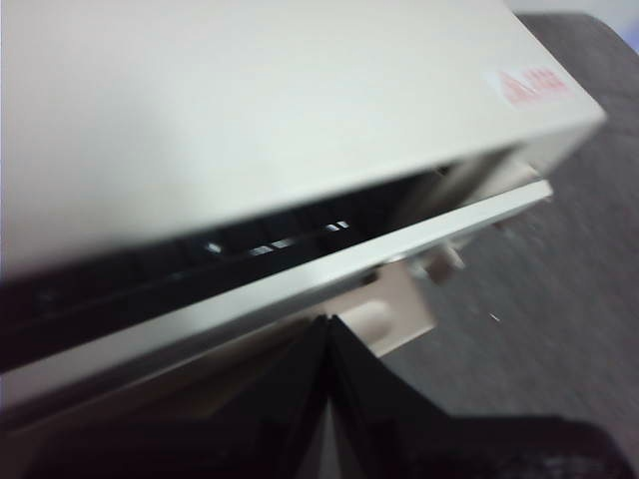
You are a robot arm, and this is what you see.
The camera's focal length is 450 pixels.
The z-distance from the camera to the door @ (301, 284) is 0.142 metres.
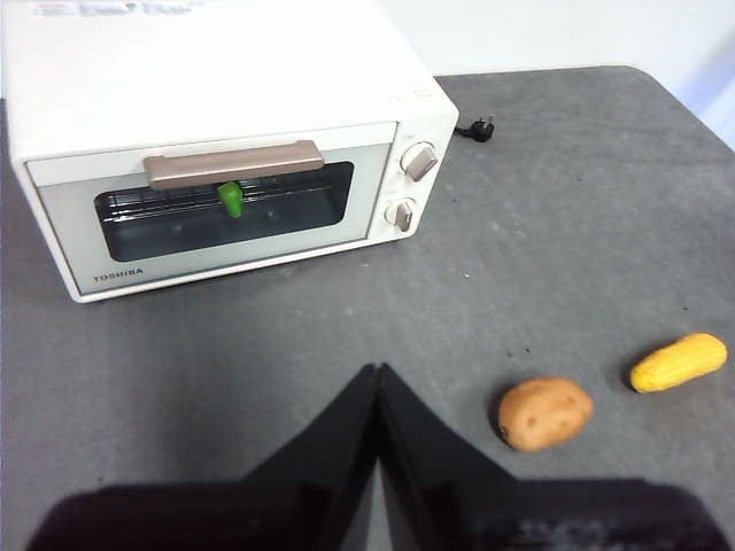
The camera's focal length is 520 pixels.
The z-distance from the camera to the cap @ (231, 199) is 0.475 metres.
